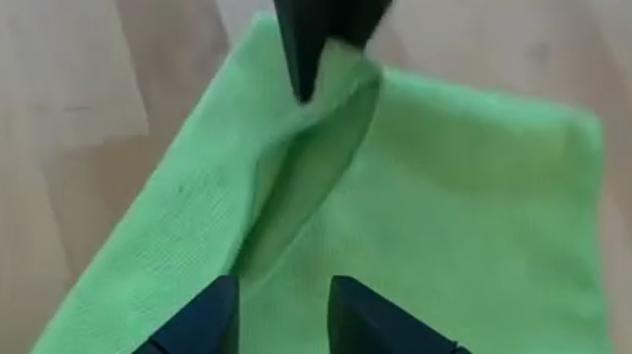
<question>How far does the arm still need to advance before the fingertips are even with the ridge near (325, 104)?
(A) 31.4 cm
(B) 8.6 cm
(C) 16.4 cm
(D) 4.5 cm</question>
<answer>(B)</answer>
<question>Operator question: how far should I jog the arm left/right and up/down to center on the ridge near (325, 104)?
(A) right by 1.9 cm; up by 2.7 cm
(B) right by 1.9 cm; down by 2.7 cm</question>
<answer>(A)</answer>
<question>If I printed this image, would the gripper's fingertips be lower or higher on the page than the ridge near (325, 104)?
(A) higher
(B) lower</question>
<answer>(B)</answer>
